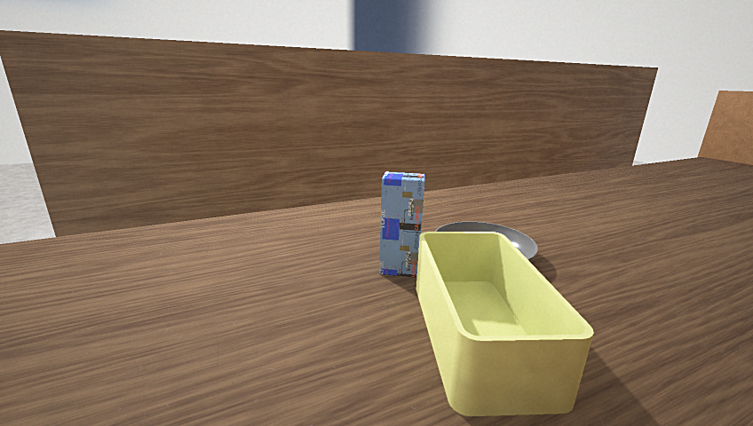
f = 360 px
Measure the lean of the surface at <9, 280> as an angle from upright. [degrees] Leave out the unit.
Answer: 90
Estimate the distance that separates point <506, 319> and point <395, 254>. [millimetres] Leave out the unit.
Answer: 139
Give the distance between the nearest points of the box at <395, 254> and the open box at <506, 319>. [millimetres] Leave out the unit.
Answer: 13
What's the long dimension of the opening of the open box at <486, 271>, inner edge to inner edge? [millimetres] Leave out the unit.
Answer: 169
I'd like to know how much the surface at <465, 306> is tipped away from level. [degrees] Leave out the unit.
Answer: 0
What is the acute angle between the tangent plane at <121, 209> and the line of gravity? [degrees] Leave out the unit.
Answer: 0
